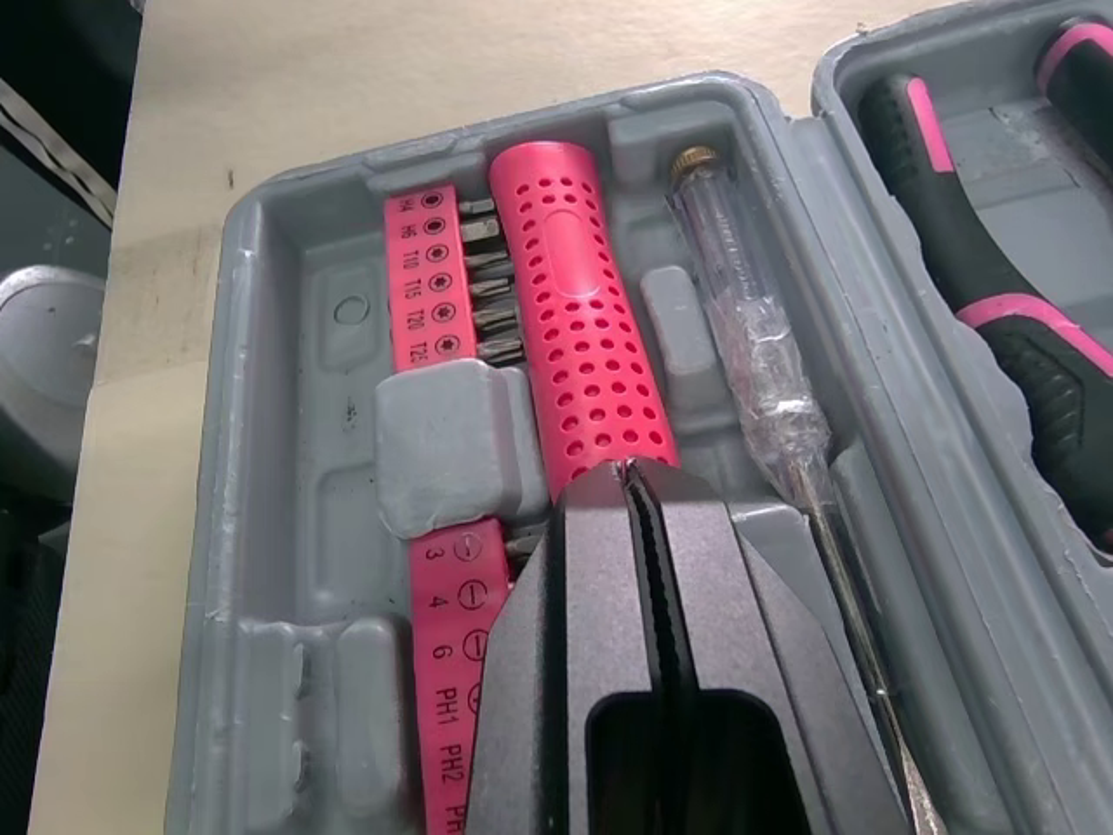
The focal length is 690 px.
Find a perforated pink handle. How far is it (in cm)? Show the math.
Pixel: (597, 399)
Edges: (523, 325), (626, 296)
Size in the image = √((626 - 523)² + (325 - 296)²) = 107 px
True size ≈ 2.0 cm
Distance from the camera = focal length × true size / size in the image = 690 × 2.0 / 107 = 12.9 cm
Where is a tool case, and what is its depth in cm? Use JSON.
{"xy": [992, 592], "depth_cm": 9.6}
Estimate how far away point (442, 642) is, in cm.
10.6
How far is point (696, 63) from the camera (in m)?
0.179
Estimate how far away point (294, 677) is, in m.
0.109
